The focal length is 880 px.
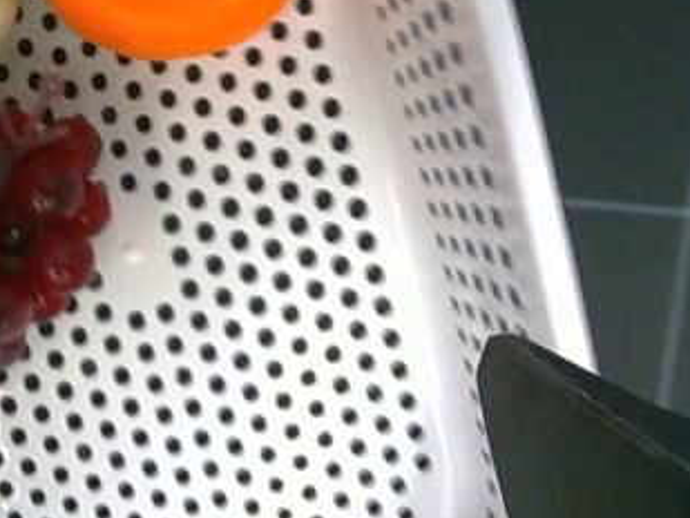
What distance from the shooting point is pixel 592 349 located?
329mm

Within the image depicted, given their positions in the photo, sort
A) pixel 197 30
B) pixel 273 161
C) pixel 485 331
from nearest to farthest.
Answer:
pixel 197 30 < pixel 485 331 < pixel 273 161

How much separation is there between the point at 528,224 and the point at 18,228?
0.143 metres

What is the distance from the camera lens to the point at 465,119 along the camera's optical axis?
9.78 inches

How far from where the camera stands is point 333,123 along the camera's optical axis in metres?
0.303

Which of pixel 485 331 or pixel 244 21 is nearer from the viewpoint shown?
pixel 244 21

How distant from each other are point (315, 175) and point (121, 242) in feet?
0.236

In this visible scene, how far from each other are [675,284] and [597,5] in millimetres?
103

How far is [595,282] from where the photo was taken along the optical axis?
32.5cm

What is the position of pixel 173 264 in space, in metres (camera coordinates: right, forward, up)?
(-0.061, 0.304, -0.002)

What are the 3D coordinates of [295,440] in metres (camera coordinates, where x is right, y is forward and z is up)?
(-0.018, 0.317, -0.065)

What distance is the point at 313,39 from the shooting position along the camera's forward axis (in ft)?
0.996

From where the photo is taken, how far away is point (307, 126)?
0.307 m

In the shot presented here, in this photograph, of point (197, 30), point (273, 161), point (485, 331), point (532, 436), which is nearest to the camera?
point (532, 436)

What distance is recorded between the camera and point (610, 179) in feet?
1.052

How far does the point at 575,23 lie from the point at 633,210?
69mm

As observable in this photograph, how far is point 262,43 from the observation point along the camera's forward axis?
297 mm

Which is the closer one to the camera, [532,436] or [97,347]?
[532,436]

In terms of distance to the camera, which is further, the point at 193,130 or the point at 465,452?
the point at 465,452

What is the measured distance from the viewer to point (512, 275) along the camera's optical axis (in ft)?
0.824

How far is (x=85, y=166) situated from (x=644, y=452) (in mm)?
205

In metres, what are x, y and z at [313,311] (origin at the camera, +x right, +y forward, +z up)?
(-0.012, 0.311, -0.018)

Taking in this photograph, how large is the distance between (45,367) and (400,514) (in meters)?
0.141
